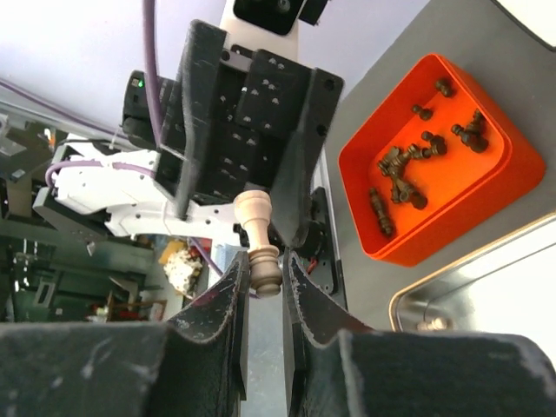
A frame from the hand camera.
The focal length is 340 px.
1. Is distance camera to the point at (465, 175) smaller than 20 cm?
no
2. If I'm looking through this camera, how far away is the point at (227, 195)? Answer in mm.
227 mm
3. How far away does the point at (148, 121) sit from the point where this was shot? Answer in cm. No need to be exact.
28 cm
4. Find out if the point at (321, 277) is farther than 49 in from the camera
no
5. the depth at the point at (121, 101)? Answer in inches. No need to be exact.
27 in
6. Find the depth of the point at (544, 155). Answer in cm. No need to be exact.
30 cm
